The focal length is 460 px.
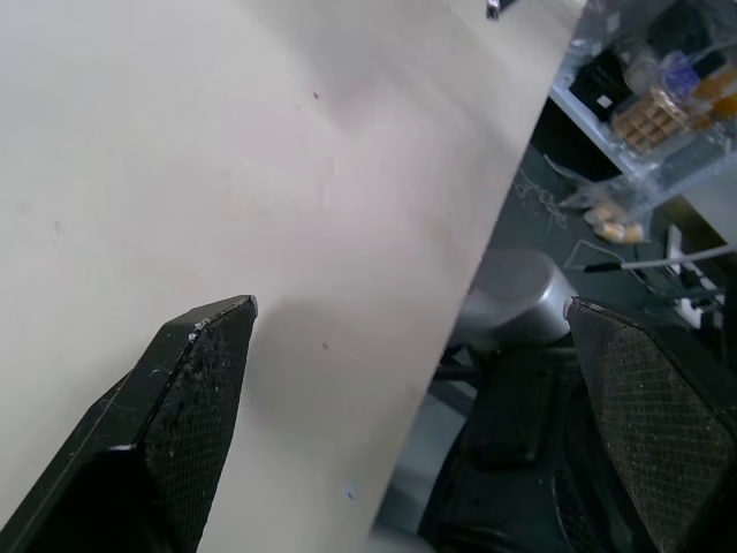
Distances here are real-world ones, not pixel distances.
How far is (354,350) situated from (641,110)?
133.1cm

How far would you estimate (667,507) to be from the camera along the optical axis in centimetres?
6.6

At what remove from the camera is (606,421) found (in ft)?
0.275

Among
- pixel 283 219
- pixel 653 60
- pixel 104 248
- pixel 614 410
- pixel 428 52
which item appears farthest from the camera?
pixel 653 60

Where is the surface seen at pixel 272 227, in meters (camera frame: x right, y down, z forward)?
(-0.026, -0.014, 0.124)

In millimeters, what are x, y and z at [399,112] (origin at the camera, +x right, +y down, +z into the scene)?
(12, -63, 173)

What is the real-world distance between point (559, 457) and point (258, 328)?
0.677 ft

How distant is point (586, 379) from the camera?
0.302 ft

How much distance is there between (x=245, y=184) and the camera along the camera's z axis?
12.6 centimetres

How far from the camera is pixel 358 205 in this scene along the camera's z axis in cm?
14.4

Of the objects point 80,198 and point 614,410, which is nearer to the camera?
point 614,410

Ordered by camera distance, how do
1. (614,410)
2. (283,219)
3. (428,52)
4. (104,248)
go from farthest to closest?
(428,52) → (283,219) → (104,248) → (614,410)

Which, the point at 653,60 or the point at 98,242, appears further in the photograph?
the point at 653,60

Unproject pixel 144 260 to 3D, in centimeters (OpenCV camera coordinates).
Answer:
(-5.1, -0.4, 10.4)

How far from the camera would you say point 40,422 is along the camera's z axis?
83 mm

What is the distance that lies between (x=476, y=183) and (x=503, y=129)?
0.146 ft

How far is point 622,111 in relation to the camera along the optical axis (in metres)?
1.213

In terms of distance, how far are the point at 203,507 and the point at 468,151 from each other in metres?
0.159

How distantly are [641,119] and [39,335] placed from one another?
139.0 centimetres

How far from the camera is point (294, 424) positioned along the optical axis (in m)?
0.105

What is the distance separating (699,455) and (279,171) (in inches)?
4.58

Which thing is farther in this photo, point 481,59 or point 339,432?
point 481,59

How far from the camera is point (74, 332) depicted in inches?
3.61
